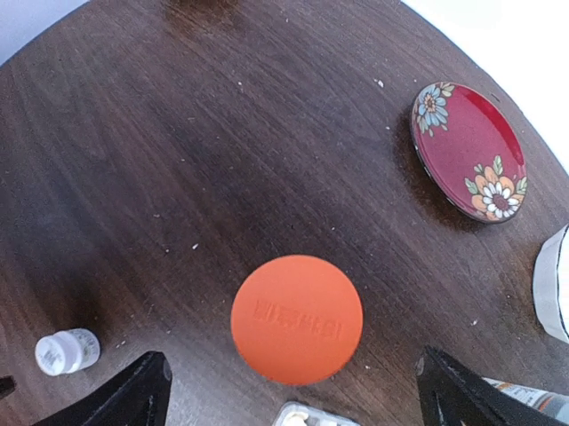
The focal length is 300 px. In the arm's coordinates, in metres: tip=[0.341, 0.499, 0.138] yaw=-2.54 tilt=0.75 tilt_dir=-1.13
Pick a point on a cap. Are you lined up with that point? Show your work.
Cap: pixel (297, 315)
Where the gripper would land if lowered vertically: (289, 365)
Error right in the picture ~ 0.004 m
Error up in the picture ~ 0.019 m
Picture right, in the arm's axes = (cos(yaw), sin(yaw)) = (cos(-2.54), sin(-2.54)) = (-0.824, -0.566)
Picture up, in the arm's axes = (-sin(yaw), cos(yaw)) = (0.566, -0.824)
Move = error right * picture right + error up * picture up = 0.004 * (-0.824, -0.566) + 0.019 * (0.566, -0.824) = (0.007, -0.018) m
Target = tip + move = (0.341, 0.499) + (0.007, -0.018) = (0.348, 0.481) m
Length of the move = sqrt(0.007**2 + (-0.018)**2) = 0.019 m
Lined up (within 0.02 m)? 0.019 < 0.02, so yes
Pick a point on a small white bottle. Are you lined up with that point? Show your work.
Small white bottle: pixel (64, 352)
Where the gripper would land if lowered vertically: (289, 365)
Error right in the picture ~ -0.133 m
Error up in the picture ~ -0.015 m (measured parallel to the ground, though from here the point appears above the landing spot)
Picture right, in the arm's axes = (cos(yaw), sin(yaw)) = (cos(-2.54), sin(-2.54)) = (-0.824, -0.566)
Picture up, in the arm's axes = (-sin(yaw), cos(yaw)) = (0.566, -0.824)
Move = error right * picture right + error up * picture up = -0.133 * (-0.824, -0.566) + (-0.015) * (0.566, -0.824) = (0.101, 0.088) m
Target = tip + move = (0.341, 0.499) + (0.101, 0.088) = (0.442, 0.587) m
Length of the move = sqrt(0.101**2 + 0.088**2) = 0.134 m
Lined up (within 0.02 m)? 0.134 >= 0.02, so no
